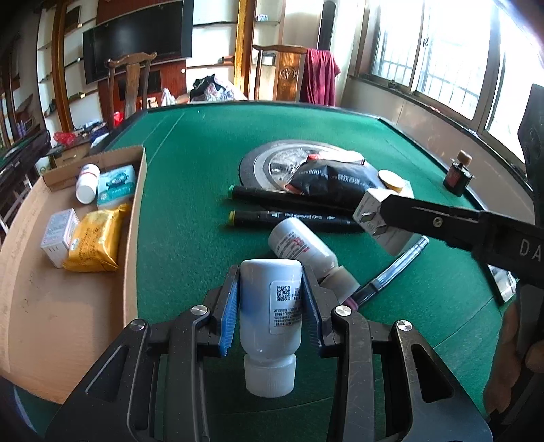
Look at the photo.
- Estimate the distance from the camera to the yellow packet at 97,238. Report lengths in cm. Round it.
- 13cm from the camera.
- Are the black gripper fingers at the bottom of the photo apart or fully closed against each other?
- The gripper fingers are apart, with a white object between them.
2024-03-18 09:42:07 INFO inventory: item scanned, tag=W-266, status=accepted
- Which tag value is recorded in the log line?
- The recorded tag value is W-266.
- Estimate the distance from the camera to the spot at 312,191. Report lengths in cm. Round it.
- Its depth is about 21cm.
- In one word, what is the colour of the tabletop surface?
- Green
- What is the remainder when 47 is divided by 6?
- The remainder is 5.
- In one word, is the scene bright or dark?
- Bright
